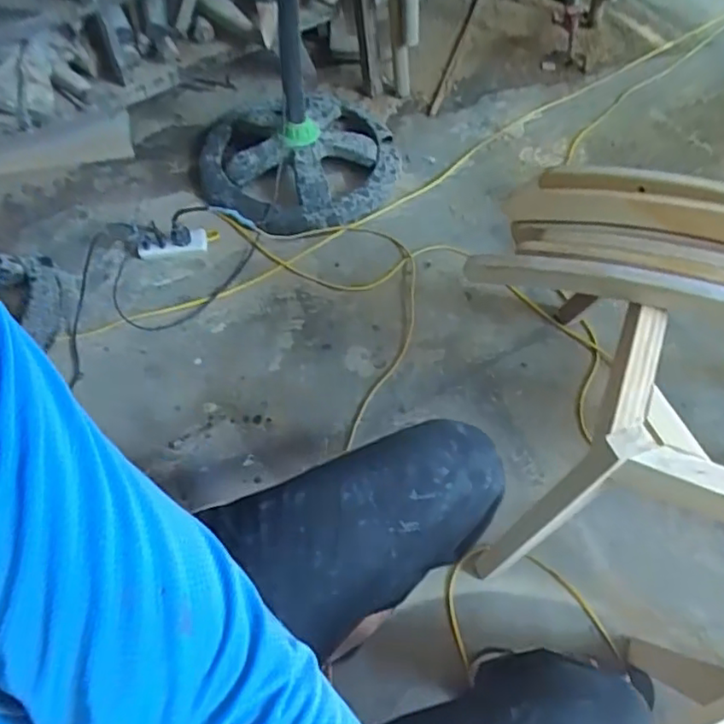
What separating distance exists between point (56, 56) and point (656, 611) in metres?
1.510

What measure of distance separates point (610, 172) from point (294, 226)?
698 millimetres

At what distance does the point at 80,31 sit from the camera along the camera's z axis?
1246 mm

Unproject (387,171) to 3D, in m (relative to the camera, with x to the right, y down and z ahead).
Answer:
(0.061, -0.464, 1.511)

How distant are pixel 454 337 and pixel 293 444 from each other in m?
0.391

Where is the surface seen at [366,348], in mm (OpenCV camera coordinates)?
(9, -26, 1237)

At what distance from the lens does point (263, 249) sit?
1.358 m

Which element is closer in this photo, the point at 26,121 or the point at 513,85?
the point at 26,121

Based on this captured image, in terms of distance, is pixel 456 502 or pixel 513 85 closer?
pixel 456 502

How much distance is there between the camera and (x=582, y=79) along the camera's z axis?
1994 millimetres

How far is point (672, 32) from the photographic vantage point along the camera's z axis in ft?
7.743

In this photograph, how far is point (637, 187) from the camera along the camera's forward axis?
2.874 feet

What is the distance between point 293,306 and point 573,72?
4.394 ft

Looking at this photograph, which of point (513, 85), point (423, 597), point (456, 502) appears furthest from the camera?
point (513, 85)

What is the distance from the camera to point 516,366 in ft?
4.089

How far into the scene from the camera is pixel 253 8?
1262 mm

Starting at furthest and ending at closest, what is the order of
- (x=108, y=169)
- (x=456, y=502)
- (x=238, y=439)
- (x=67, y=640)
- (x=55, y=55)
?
(x=108, y=169), (x=55, y=55), (x=238, y=439), (x=456, y=502), (x=67, y=640)

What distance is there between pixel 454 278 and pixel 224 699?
3.847 feet

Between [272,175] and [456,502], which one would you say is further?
[272,175]

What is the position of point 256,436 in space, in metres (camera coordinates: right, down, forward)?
(-0.192, 0.136, 1.131)

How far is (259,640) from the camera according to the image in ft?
0.852

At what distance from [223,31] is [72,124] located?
382 millimetres

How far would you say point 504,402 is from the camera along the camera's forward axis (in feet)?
3.907
